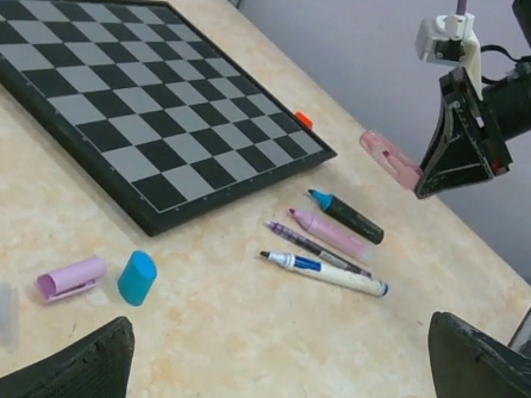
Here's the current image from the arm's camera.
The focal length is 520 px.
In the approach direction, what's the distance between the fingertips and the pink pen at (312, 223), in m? approx. 0.284 m
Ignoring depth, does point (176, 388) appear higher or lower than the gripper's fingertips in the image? lower
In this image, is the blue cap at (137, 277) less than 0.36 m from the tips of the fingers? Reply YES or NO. YES
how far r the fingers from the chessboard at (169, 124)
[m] approx. 0.390 m
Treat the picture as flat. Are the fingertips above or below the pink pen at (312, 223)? below
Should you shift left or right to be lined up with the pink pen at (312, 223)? right
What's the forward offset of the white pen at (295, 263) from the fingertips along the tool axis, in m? approx. 0.215 m
